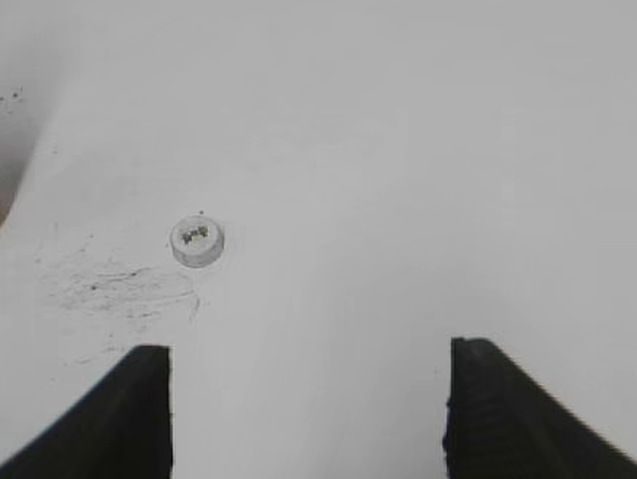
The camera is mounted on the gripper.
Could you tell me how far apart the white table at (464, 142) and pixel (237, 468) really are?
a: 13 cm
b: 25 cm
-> b
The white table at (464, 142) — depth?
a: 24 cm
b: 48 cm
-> b
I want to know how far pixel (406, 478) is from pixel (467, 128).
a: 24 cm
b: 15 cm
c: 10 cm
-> a
